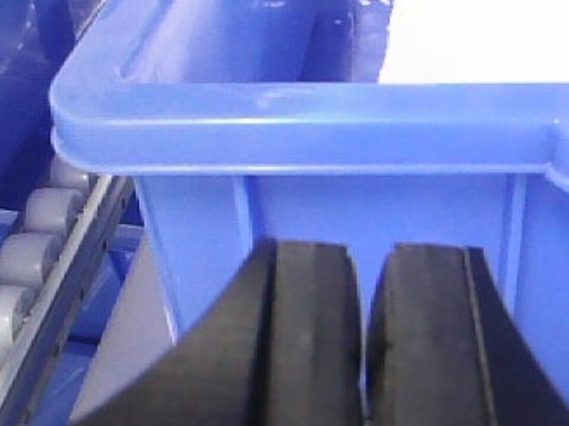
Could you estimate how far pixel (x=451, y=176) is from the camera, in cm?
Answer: 20.0
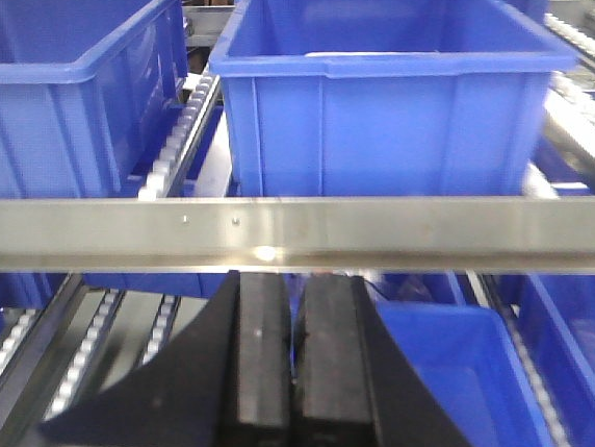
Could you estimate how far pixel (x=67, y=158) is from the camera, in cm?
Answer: 52.8
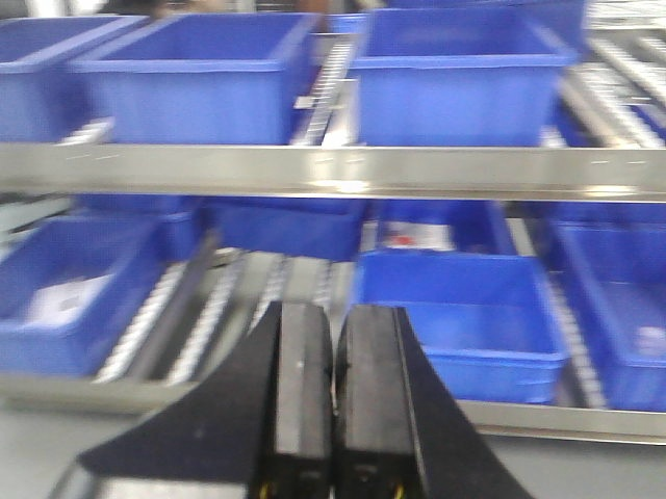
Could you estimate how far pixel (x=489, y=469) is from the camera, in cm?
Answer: 6.9
